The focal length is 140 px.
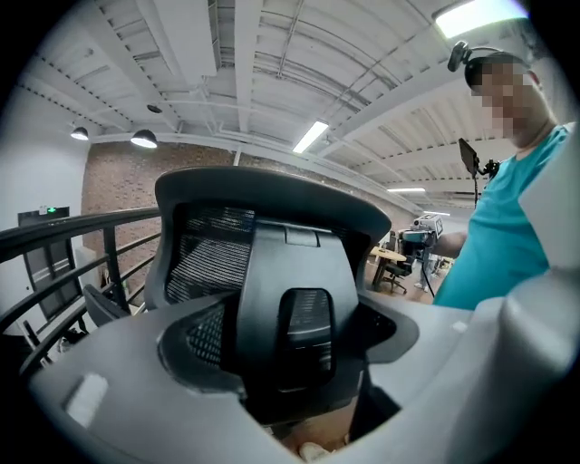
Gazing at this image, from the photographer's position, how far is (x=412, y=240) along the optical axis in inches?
12.52
